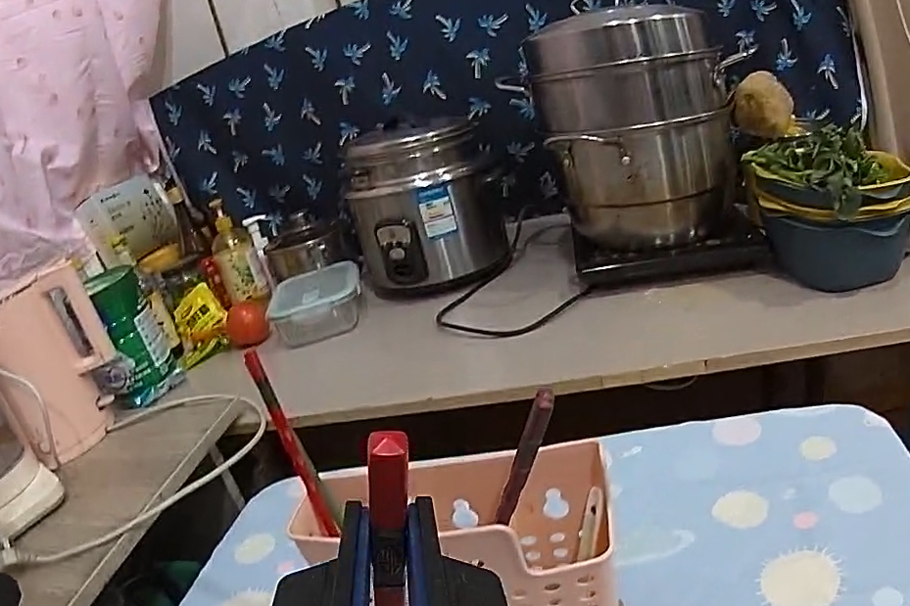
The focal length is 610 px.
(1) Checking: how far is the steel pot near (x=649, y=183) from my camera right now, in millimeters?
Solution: It's 699mm away.
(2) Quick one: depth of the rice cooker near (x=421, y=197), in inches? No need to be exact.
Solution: The rice cooker near (x=421, y=197) sits about 34in away.
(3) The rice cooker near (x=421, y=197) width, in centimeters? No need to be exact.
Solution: It's about 24cm across.
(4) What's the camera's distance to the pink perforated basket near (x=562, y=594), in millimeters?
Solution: Looks like 318mm.
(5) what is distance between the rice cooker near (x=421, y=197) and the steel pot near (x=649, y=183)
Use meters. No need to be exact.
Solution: Around 0.33m.
